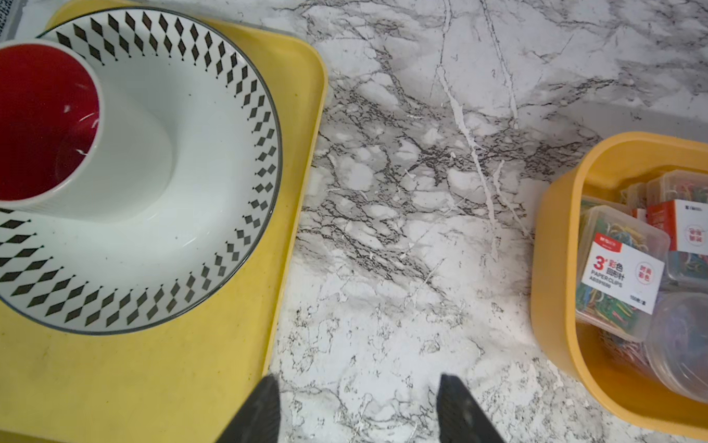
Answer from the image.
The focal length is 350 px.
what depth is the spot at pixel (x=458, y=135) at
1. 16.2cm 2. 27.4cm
2
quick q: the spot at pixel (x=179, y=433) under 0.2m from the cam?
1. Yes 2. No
2
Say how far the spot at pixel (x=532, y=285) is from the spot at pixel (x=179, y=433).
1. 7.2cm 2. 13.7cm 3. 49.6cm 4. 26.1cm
4
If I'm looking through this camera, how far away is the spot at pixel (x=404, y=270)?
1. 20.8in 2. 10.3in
2
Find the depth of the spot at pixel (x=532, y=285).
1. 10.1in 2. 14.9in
1
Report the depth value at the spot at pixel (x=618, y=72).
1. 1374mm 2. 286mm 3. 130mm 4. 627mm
2
